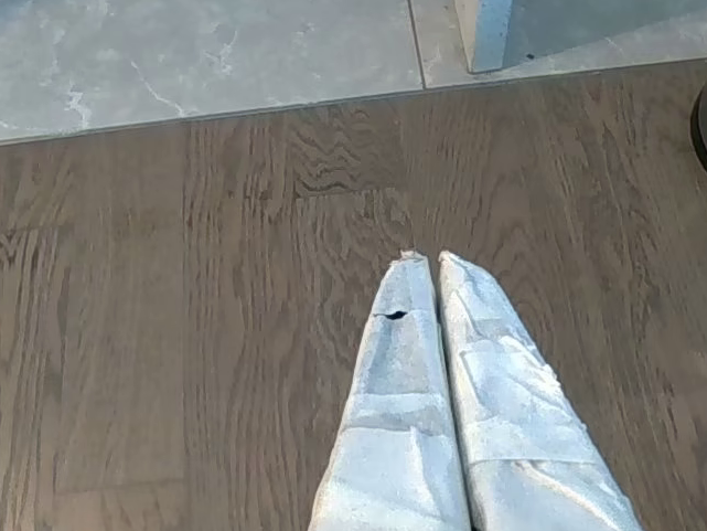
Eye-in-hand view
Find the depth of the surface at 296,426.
roughly 70.6 cm
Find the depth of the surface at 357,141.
roughly 87.0 cm
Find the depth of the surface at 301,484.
roughly 67.6 cm
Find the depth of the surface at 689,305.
roughly 74.2 cm
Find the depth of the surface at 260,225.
roughly 82.1 cm
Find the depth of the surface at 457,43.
roughly 93.6 cm
